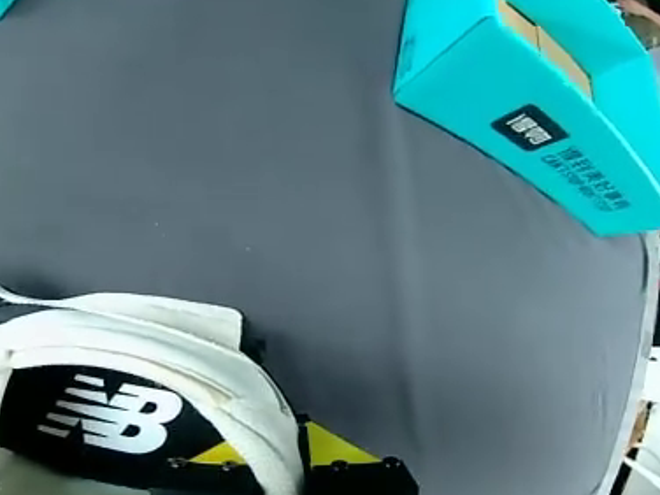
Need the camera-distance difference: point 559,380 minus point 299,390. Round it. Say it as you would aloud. four inches
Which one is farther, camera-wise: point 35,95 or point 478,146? point 478,146
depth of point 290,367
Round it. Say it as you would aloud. ten inches
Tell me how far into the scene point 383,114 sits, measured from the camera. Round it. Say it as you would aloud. twelve inches
